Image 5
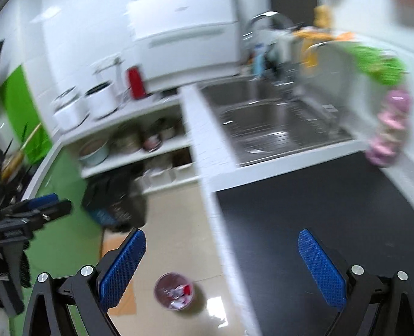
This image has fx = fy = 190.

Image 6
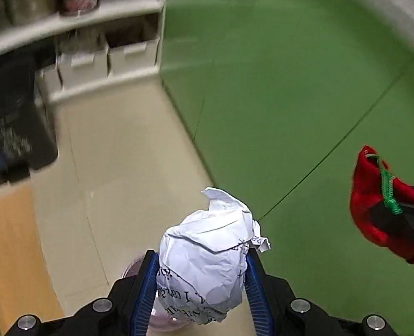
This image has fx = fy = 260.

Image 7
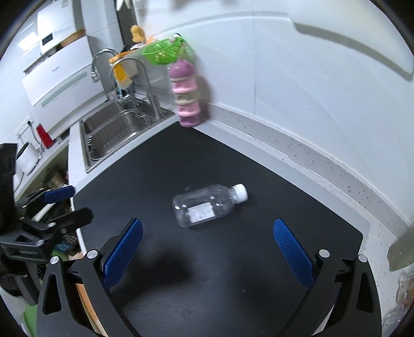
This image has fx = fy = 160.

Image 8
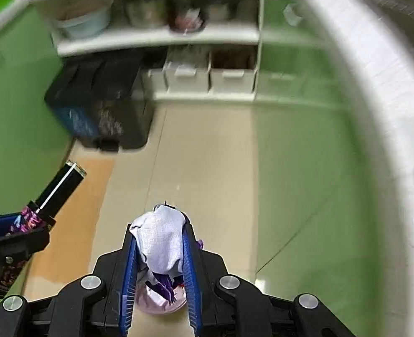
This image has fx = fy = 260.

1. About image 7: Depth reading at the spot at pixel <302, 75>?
roughly 221 mm
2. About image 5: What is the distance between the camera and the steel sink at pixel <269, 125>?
roughly 736 mm
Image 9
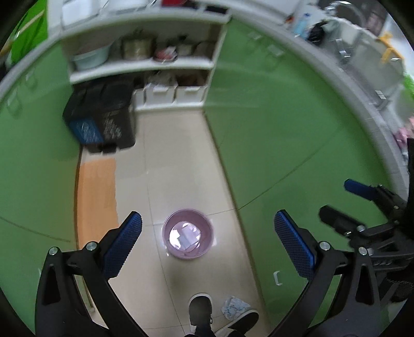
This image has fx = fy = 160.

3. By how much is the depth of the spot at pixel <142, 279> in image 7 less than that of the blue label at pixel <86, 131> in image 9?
459 mm
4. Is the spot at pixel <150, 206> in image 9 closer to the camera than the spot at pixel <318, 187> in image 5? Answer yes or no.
no
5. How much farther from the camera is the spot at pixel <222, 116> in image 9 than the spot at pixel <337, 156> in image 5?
487 mm
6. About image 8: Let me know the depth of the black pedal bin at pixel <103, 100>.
roughly 884 mm
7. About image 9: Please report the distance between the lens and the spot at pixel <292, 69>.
roughly 345 mm
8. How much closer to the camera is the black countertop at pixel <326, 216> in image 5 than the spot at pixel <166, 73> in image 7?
268 mm
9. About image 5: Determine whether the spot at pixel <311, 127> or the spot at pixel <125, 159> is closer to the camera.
the spot at pixel <311, 127>
